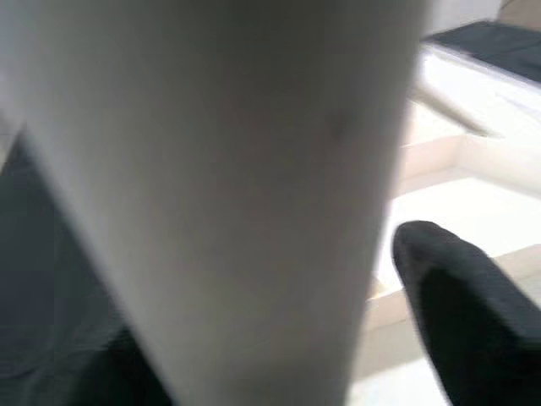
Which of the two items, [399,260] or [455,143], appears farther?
[455,143]

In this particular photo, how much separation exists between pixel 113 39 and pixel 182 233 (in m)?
0.027

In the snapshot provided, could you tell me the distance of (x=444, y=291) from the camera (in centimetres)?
6.8

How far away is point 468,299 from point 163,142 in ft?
0.193

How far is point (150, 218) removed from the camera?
5.0 centimetres

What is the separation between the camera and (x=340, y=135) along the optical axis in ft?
0.144

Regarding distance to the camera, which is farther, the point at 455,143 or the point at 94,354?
the point at 455,143

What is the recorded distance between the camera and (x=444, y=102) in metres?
0.293

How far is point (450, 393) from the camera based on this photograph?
0.229 ft

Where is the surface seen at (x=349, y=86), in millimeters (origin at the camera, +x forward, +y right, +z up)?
(41, 9, 14)

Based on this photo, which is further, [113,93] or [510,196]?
[510,196]

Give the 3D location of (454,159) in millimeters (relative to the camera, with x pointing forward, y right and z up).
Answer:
(266, 142, 31)

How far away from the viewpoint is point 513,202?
0.771 feet

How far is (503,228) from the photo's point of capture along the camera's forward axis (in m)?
0.217

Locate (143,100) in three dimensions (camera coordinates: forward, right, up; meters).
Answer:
(0.043, -0.016, 0.013)

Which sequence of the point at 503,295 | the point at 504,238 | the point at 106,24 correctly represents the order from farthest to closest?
the point at 504,238 → the point at 503,295 → the point at 106,24

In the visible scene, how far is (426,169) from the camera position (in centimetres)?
27.1

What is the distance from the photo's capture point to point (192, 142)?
1.74 inches

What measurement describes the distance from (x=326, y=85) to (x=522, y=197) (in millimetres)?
255

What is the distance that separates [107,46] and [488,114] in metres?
0.303

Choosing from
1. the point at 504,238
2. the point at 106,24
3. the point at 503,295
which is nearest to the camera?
the point at 106,24
